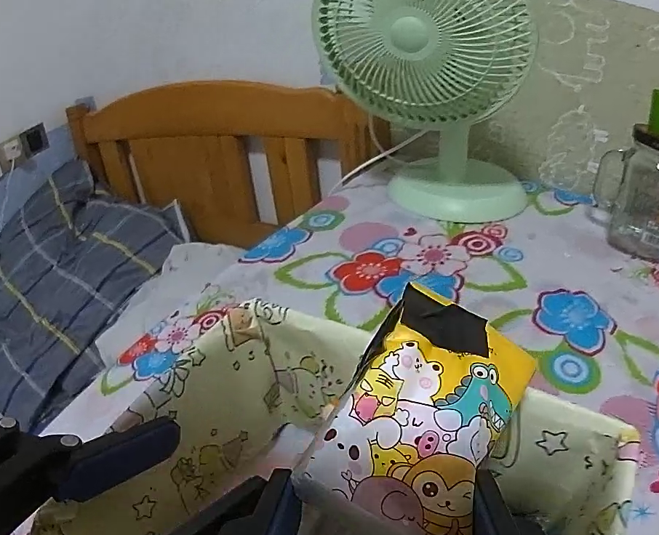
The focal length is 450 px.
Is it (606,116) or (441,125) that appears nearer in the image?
(441,125)

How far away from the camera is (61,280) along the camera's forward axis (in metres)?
0.81

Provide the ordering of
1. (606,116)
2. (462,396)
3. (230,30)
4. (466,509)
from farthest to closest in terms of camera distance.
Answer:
(230,30)
(606,116)
(462,396)
(466,509)

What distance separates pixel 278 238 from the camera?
48.1 centimetres

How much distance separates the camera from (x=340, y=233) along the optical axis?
476 mm

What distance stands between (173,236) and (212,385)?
77.7cm

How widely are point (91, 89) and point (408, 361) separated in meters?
1.25

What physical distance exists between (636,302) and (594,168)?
0.822ft

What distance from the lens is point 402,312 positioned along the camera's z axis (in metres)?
0.12

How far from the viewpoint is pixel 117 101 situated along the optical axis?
37.15 inches

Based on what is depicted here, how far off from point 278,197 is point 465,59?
20.56 inches

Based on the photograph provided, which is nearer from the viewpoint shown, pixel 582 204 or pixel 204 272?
pixel 582 204

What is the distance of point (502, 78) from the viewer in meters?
0.36

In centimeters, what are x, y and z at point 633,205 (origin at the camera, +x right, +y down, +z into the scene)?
(30.6, -8.2, 38.5)

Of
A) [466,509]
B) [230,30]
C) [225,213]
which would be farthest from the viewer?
[225,213]

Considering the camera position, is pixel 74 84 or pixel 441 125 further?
pixel 74 84

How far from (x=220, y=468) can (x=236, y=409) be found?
0.03 metres

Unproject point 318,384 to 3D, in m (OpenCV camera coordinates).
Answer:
(-0.006, 0.058, 0.217)

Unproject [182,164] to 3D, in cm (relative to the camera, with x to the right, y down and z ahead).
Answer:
(-31.7, -23.3, 92.4)

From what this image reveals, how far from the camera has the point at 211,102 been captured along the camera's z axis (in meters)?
0.79

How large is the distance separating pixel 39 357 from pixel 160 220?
1.254 feet

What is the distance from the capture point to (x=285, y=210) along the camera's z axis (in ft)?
2.75

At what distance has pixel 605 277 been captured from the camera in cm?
37.7
